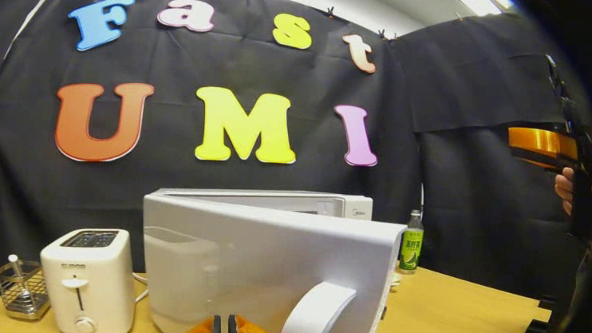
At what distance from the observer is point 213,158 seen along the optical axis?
2.370 feet

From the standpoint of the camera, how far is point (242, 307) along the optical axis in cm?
15.0

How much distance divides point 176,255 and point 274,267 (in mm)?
125

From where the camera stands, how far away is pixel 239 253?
159mm

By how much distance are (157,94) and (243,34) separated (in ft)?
1.50

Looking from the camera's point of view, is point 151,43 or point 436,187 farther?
point 436,187

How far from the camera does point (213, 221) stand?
0.18m

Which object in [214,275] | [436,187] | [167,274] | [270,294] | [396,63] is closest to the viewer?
[270,294]

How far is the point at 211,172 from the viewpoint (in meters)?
0.72

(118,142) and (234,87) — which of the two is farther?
(234,87)

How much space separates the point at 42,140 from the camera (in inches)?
17.38

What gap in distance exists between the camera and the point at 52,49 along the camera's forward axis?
1.524ft

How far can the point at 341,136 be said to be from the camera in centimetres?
94.4

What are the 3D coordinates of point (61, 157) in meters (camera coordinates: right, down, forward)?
(-0.616, -0.062, 0.473)

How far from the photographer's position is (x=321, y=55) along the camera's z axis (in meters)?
1.02

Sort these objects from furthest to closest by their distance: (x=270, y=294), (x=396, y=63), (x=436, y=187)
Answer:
1. (x=396, y=63)
2. (x=436, y=187)
3. (x=270, y=294)

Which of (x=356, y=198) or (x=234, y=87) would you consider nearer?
(x=356, y=198)

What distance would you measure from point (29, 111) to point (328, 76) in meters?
1.07

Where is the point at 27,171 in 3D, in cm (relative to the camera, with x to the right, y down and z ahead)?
(-70.2, -3.0, 40.0)

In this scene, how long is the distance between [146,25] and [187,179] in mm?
668

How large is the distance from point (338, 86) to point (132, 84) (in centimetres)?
76.3

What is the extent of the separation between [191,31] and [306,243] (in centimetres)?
95.2

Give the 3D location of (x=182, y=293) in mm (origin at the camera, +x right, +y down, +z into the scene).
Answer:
(-106, 140, 201)
